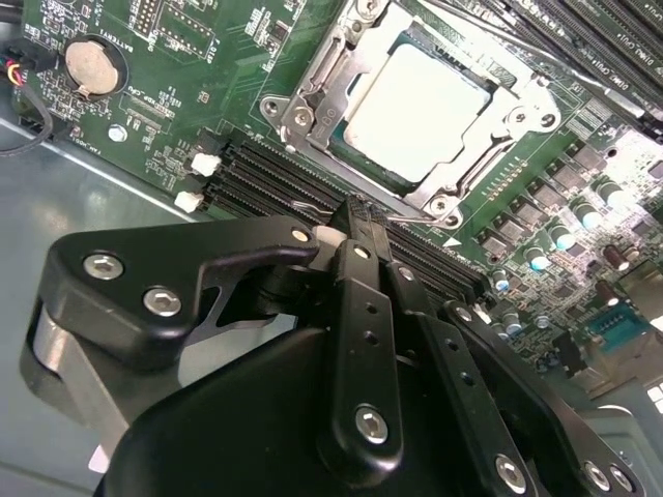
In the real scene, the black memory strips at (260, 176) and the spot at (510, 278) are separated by 13.1 cm, point to point.
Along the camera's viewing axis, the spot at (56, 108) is 17.3 cm out.
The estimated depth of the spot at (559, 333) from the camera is 22.6 cm.
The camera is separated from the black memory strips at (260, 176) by 17.9 cm.
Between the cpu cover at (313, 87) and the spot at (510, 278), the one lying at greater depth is the spot at (510, 278).
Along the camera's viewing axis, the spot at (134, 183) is 18.7 cm out.
